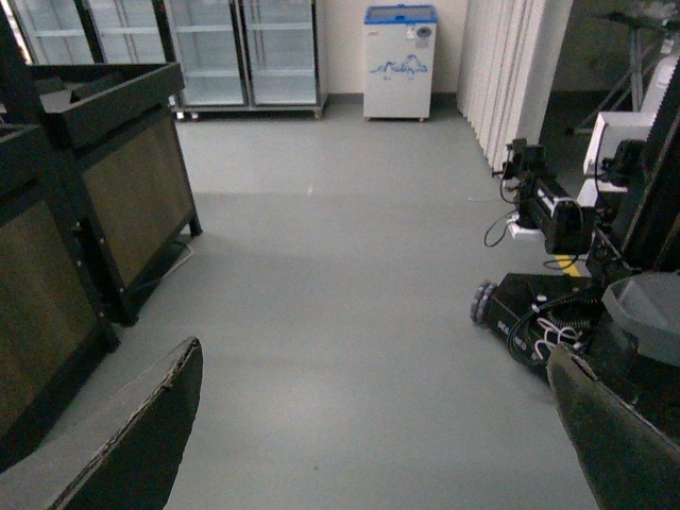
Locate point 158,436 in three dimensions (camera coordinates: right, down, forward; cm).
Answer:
(-3.4, 3.3, 8.0)

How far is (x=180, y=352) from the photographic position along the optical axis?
3.54 inches

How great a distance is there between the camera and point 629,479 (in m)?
0.075

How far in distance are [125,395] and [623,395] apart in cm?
9.2

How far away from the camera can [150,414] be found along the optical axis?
0.251 ft

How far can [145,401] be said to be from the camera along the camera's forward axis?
0.076 meters

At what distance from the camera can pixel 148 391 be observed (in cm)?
7.8

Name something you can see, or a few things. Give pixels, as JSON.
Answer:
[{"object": "small white freezer", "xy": [398, 60]}]

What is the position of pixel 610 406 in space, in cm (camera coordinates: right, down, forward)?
(5.1, 2.8, 7.9)

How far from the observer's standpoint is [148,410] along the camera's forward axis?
0.076 metres

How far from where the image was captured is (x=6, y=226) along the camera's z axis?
93.2cm

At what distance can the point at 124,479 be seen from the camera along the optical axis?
7.1 centimetres
